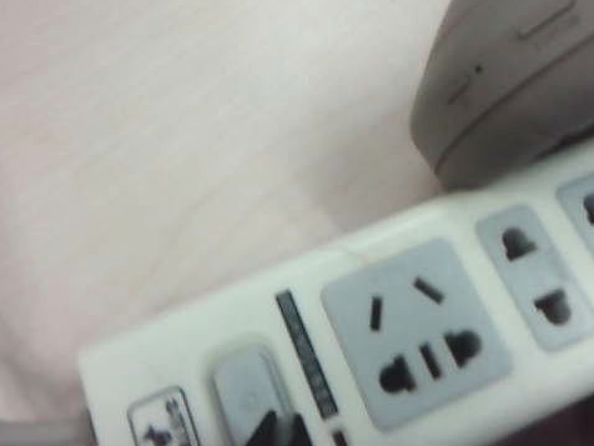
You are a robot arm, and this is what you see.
What lateral offset separates the off-white power strip @ (x=434, y=331) from the gripper's fingertips? Tell me briefly. Answer: I'd say 1.2 inches to the right.
Work out how far the gripper fingertips are from the button @ (x=248, y=385). Tell me briefly. Answer: The gap is 1.1 inches.
